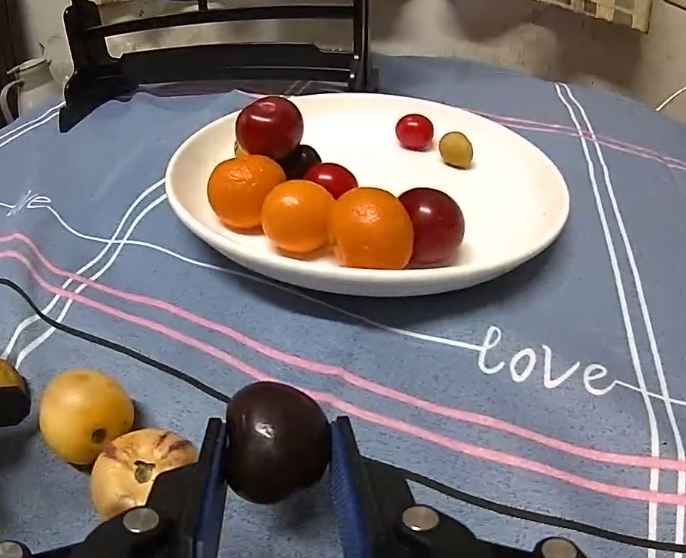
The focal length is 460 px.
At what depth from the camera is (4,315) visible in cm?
20.5

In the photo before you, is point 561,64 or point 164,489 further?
point 561,64

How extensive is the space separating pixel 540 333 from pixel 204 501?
174 millimetres

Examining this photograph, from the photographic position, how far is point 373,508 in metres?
0.08

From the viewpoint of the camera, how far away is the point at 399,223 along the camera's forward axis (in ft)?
0.67

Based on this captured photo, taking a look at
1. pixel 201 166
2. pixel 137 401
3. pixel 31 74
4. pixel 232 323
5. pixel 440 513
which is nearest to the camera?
pixel 440 513

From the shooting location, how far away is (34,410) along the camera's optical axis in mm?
167

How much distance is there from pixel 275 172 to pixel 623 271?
8.23 inches

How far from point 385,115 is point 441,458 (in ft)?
0.96

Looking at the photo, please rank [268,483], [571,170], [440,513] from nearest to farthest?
[440,513], [268,483], [571,170]

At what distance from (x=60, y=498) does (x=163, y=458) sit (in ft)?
0.19

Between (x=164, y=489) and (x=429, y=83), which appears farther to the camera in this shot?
(x=429, y=83)

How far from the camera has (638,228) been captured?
269 millimetres

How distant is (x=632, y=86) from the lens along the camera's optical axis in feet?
2.76

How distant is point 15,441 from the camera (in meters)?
0.15

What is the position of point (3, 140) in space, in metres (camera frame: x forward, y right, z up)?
(0.417, -0.389, 0.174)

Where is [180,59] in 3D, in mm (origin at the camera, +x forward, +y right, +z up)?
(459, -174, 253)

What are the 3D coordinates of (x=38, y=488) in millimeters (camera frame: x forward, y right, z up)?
(140, -119, -82)

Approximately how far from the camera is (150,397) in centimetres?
17.8

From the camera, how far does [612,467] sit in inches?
5.81

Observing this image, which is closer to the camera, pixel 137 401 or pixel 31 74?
pixel 137 401

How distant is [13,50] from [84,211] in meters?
1.40

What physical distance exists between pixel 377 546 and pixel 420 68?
54.5cm
